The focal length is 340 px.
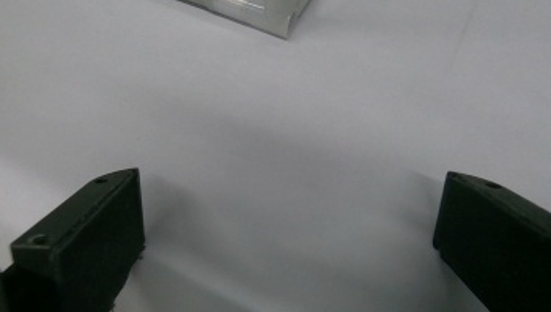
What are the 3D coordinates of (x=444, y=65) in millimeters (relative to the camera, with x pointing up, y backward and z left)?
(35, -136, -65)

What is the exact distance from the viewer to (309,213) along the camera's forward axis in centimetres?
10.5

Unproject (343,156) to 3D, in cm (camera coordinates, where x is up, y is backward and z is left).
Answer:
(0.0, -11.5, -2.2)

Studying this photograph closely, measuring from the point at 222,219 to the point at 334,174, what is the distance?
3.9cm

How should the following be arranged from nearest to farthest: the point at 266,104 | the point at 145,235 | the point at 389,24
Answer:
the point at 145,235 < the point at 266,104 < the point at 389,24

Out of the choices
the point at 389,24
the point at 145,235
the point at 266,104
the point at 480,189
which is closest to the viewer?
the point at 480,189

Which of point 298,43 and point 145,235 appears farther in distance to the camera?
point 298,43

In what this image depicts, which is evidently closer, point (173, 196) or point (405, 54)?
point (173, 196)

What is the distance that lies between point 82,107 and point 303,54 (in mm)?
85

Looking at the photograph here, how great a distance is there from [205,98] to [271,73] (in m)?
0.03

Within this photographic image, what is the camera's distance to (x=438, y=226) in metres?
0.09

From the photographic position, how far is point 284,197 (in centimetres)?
10.7

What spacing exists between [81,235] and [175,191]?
0.05 m

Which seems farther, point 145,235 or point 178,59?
point 178,59

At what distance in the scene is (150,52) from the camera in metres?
0.13

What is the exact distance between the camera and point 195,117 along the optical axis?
0.392 feet

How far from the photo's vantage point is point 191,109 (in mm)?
121

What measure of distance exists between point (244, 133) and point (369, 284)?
2.39 inches

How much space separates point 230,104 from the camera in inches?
4.83

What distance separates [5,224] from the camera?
0.10 m

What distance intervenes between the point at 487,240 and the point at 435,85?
0.07 metres

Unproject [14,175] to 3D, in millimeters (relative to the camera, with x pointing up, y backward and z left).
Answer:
(-6, -106, 86)

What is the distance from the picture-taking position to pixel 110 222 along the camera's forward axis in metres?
0.07
